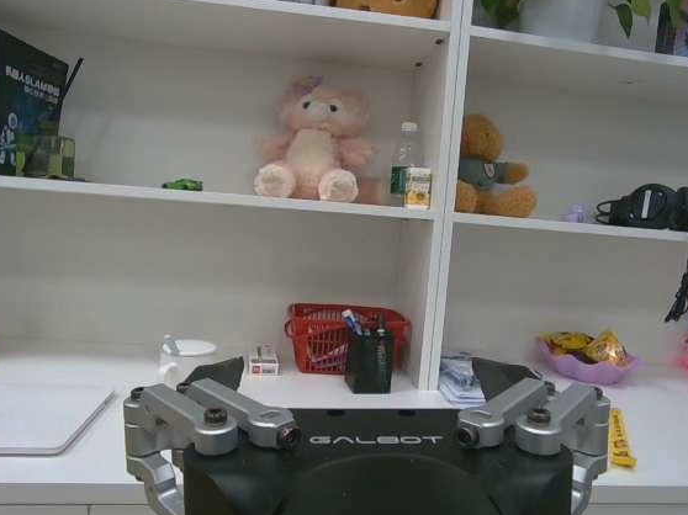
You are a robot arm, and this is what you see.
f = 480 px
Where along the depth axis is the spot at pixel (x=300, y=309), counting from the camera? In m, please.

approx. 1.103 meters

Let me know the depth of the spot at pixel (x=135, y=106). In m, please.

approx. 1.033 meters

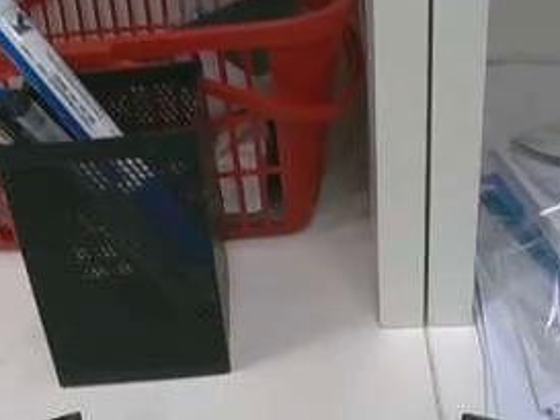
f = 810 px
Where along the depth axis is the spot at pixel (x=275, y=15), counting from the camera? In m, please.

approx. 0.462 meters

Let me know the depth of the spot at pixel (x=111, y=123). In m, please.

approx. 0.324 meters

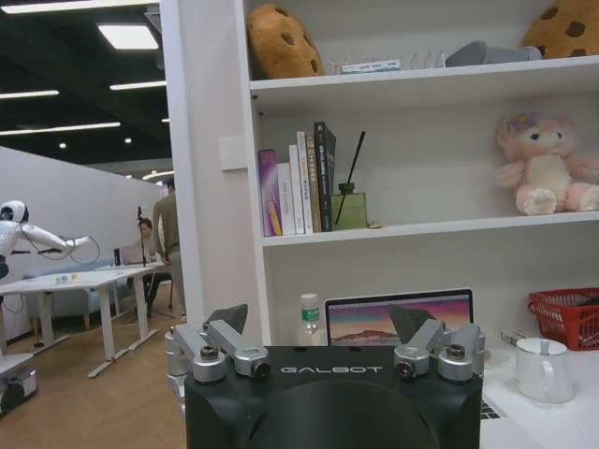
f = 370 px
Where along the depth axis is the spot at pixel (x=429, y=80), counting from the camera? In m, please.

approx. 0.817 meters

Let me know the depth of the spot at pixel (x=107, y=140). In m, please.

approx. 5.858 meters

